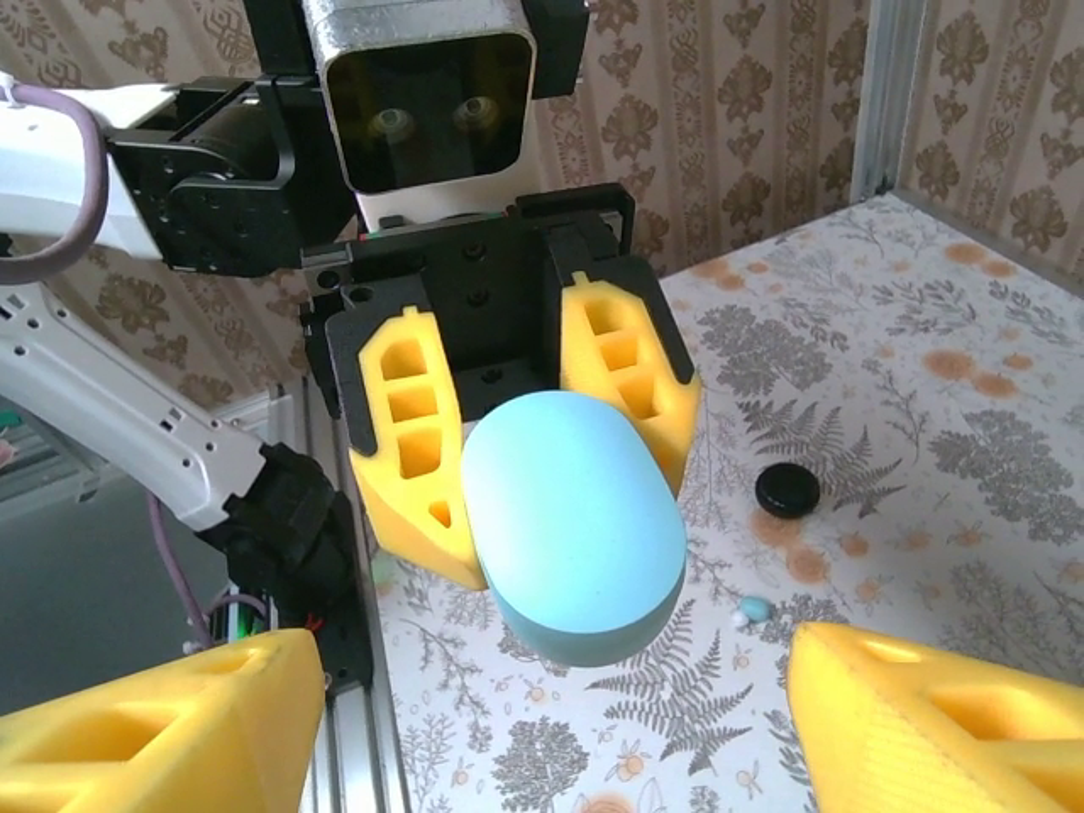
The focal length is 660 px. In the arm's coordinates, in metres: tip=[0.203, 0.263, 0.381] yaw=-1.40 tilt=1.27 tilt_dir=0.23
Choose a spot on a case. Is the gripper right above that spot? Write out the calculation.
Case: at (568, 525)
Where the gripper would land: below the image
Offset right in the image ≈ 0.001 m
Offset up in the image ≈ 0.031 m
Image right, in the arm's axes = (cos(yaw), sin(yaw)) = (cos(-1.40), sin(-1.40)) = (0.170, -0.985)
Image up, in the arm's axes = (-sin(yaw), cos(yaw)) = (0.985, 0.170)
Move = offset right × image right + offset up × image up = 0.001 × (0.170, -0.985) + 0.031 × (0.985, 0.170) = (0.031, 0.004) m
Target = tip + move = (0.203, 0.263) + (0.031, 0.004) = (0.234, 0.267) m
Length of the move = √(0.031² + 0.004²) = 0.031 m
Lined up (within 0.02 m)? 0.031 ≥ 0.02, so no
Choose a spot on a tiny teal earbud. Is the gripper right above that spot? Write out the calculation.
Tiny teal earbud: at (751, 605)
Where the gripper would land: below the image
Offset right in the image ≈ 0.079 m
Offset up in the image ≈ 0.201 m
Image right, in the arm's axes = (cos(yaw), sin(yaw)) = (cos(-1.40), sin(-1.40)) = (0.170, -0.985)
Image up, in the arm's axes = (-sin(yaw), cos(yaw)) = (0.985, 0.170)
Move = offset right × image right + offset up × image up = 0.079 × (0.170, -0.985) + 0.201 × (0.985, 0.170) = (0.211, -0.044) m
Target = tip + move = (0.203, 0.263) + (0.211, -0.044) = (0.414, 0.219) m
Length of the move = √(0.211² + (-0.044)²) = 0.216 m
Lined up (within 0.02 m)? 0.216 ≥ 0.02, so no
